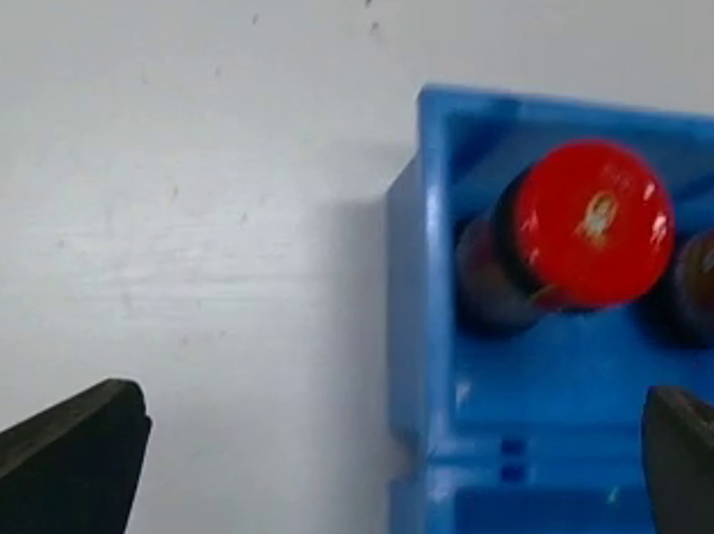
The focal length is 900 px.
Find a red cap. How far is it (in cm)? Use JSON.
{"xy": [591, 208], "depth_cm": 34.0}
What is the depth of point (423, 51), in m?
0.487
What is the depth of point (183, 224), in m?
0.439
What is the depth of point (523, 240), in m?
0.335
